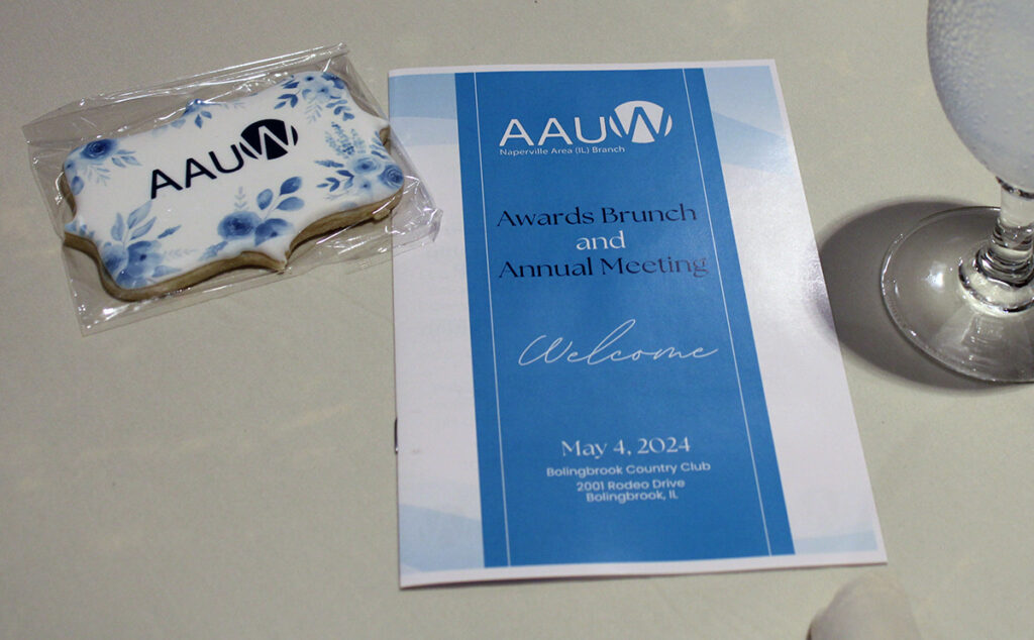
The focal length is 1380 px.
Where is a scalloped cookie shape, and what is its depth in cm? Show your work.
Position in the image: (226, 186)
Edge pixels: (66, 236), (385, 136)
Span in the image = √((385 − 66)² + (236 − 136)²) = 334 px
Actual span ≈ 12.0 cm
Depth = focal length × actual span ÷ span in the image = 1380 × 12.0 ÷ 334 = 49.6 cm
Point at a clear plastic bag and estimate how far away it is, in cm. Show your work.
Position in the image: (169, 110)
Edge pixels: (35, 178), (426, 190)
Span in the image = √((426 − 35)² + (190 − 178)²) = 391 px
Actual span ≈ 14.5 cm
Depth = focal length × actual span ÷ span in the image = 1380 × 14.5 ÷ 391 = 51.2 cm
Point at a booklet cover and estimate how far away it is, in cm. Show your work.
Position in the image: (617, 331)
Edge pixels: (547, 71), (680, 570)
Span in the image = √((680 − 547)² + (570 − 71)²) = 516 px
Actual span ≈ 18.0 cm
Depth = focal length × actual span ÷ span in the image = 1380 × 18.0 ÷ 516 = 48.1 cm
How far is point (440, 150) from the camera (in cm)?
51.6
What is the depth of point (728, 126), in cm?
52.7
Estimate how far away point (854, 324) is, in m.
0.49
